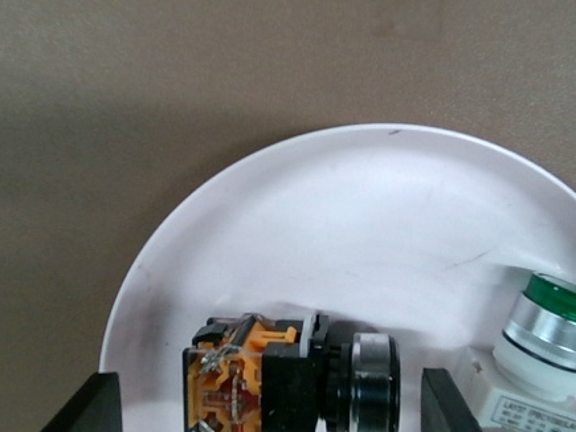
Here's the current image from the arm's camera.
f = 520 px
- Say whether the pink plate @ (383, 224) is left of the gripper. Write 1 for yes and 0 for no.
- 0
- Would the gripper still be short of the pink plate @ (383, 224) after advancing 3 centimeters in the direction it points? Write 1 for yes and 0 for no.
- 0
